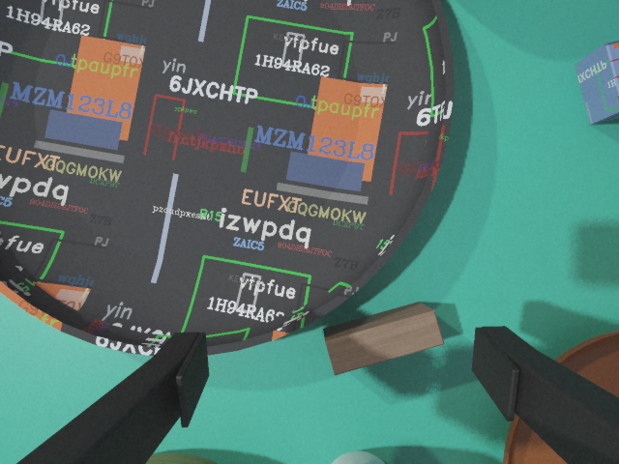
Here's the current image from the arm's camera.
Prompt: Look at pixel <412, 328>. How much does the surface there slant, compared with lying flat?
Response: 0 degrees.

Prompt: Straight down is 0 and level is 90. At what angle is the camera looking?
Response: 2 degrees.

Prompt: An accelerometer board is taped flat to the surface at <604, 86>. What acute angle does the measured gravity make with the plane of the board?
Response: 0 degrees.

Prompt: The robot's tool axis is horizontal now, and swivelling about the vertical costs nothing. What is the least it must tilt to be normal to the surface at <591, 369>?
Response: 90 degrees.

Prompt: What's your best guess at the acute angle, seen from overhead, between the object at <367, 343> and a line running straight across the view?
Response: 16 degrees.

